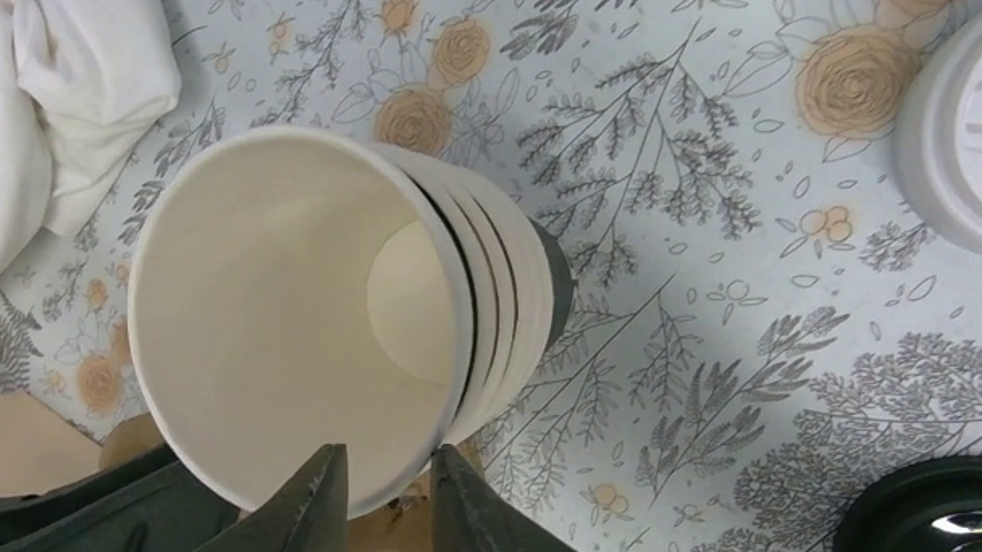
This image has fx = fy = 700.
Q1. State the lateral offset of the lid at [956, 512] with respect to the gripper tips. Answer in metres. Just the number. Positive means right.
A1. 0.205

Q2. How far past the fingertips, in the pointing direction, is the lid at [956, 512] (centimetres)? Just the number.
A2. 4.0

